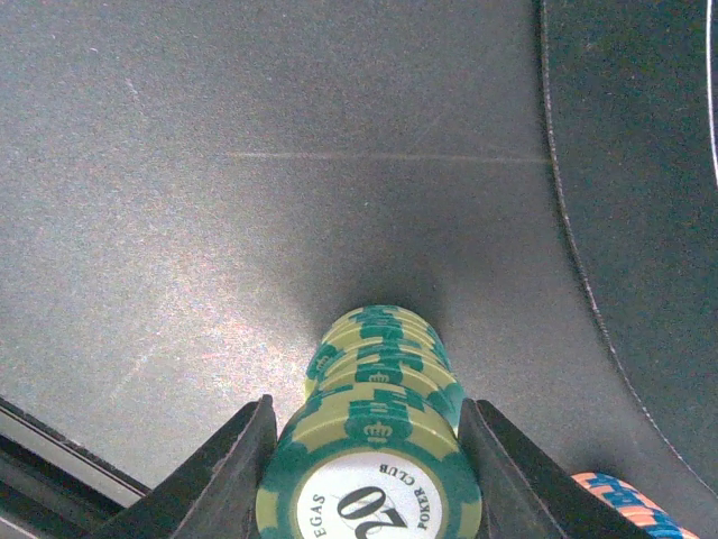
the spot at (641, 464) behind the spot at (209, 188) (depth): 2.4 centimetres
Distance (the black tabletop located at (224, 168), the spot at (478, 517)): 10.7 centimetres
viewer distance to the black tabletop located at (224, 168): 12.7 centimetres
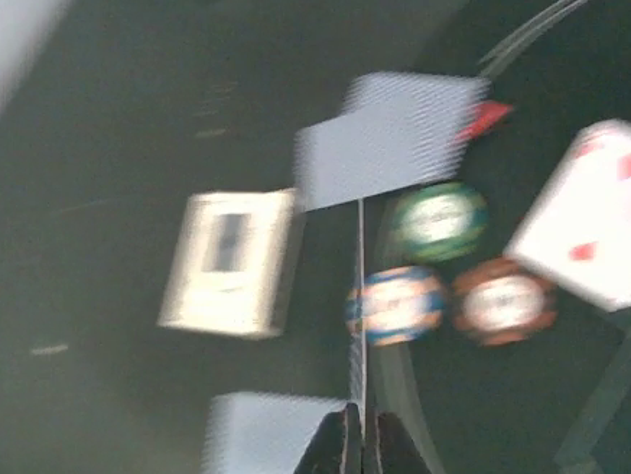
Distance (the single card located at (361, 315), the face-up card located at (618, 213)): 14.4 centimetres
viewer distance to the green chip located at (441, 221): 30.5 centimetres
